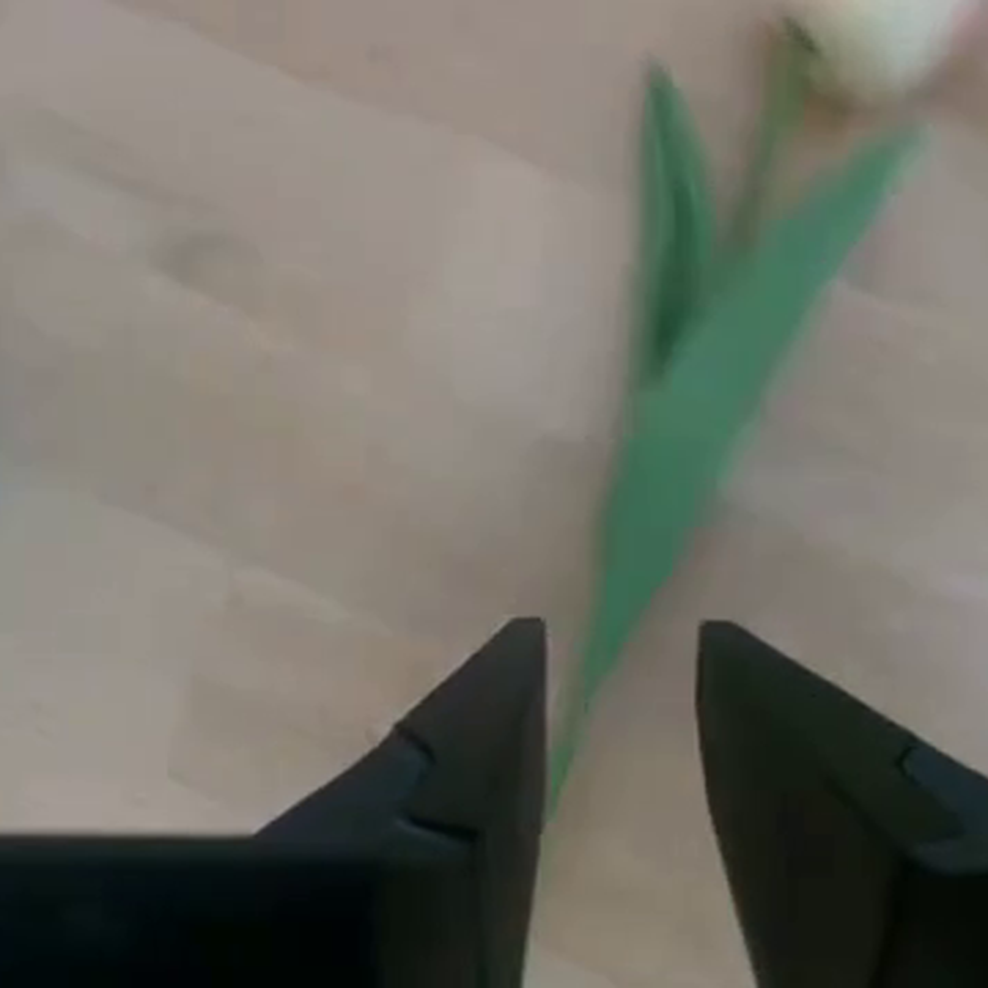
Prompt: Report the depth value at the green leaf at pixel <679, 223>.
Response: 16.7 centimetres

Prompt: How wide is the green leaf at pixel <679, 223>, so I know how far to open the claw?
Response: 1.4 centimetres

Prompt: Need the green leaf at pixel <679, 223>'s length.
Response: 4.8 centimetres

